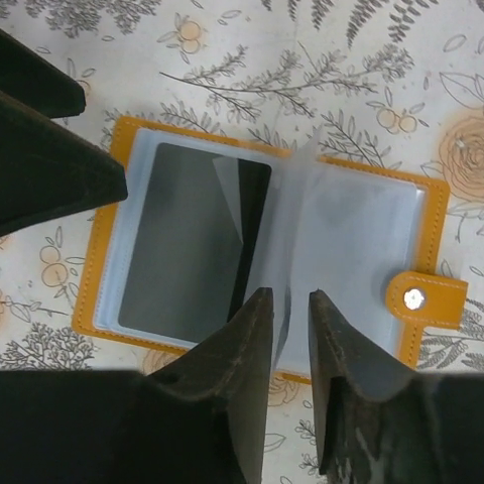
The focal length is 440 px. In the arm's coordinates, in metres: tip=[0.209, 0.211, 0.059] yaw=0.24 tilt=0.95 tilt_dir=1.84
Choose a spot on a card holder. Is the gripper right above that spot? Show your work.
Card holder: at (245, 217)
Where the gripper would land: (296, 295)
Offset right in the picture ≈ -0.021 m
Offset up in the picture ≈ 0.035 m
Picture right, in the arm's axes = (cos(yaw), sin(yaw)) = (cos(0.24), sin(0.24)) = (0.971, 0.238)
Picture up, in the arm's axes = (-sin(yaw), cos(yaw)) = (-0.238, 0.971)
Move = offset right × picture right + offset up × picture up = -0.021 × (0.971, 0.238) + 0.035 × (-0.238, 0.971) = (-0.029, 0.029) m
New position = tip + move = (0.209, 0.211) + (-0.029, 0.029) = (0.180, 0.240) m
Distance to move = √((-0.029)² + 0.029²) = 0.041 m
Lined up (within 0.02 m)? 0.041 ≥ 0.02, so no
